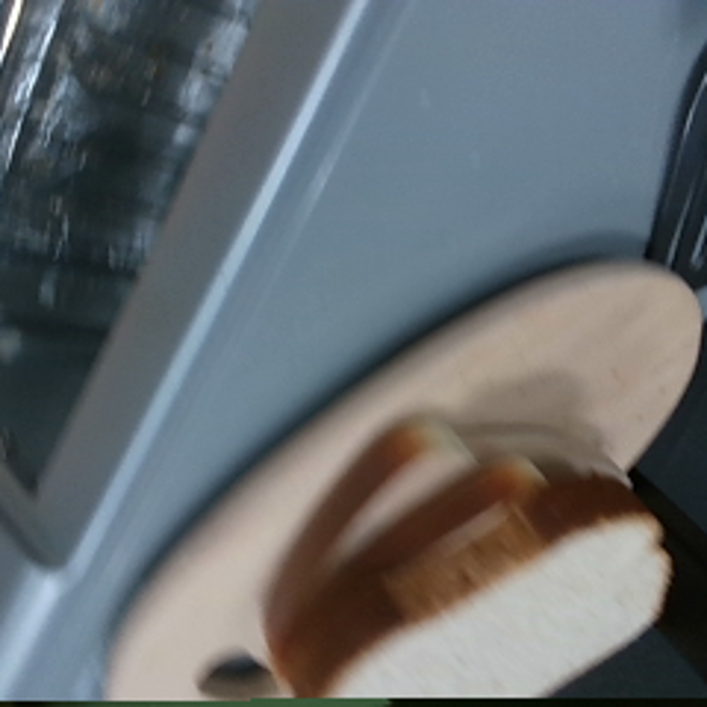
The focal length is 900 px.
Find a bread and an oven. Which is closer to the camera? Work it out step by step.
Bread: pixel (499, 587), depth ≈ 20.7 cm
Oven: pixel (30, 307), depth ≈ 32.6 cm
Depths: 20.7 < 32.6
Answer: bread
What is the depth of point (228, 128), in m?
0.189
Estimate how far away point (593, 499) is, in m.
0.211
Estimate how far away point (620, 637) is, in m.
0.271
